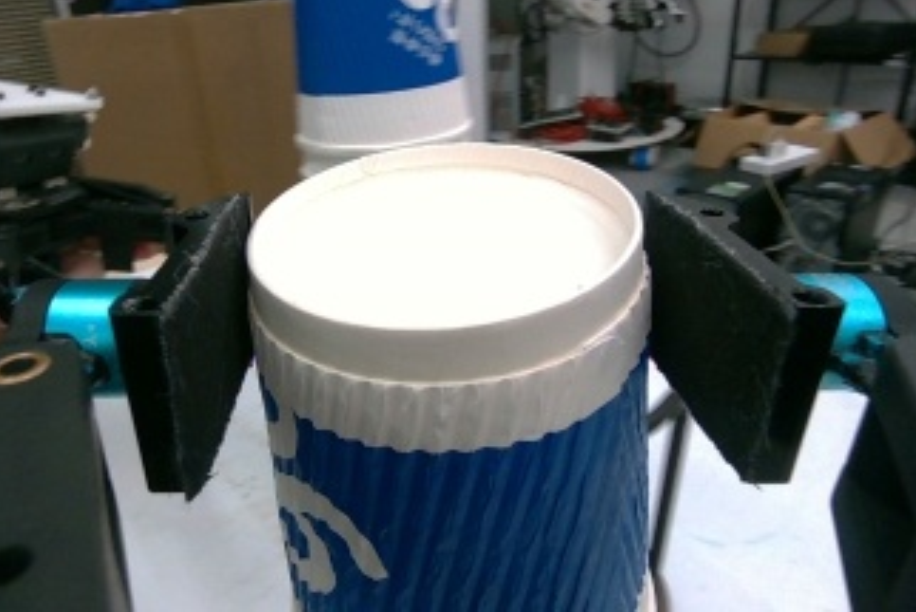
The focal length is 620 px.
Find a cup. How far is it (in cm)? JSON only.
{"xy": [445, 260], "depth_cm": 8.7}
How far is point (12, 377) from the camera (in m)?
0.065
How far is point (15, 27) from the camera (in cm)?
219.8
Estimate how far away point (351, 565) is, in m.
0.087
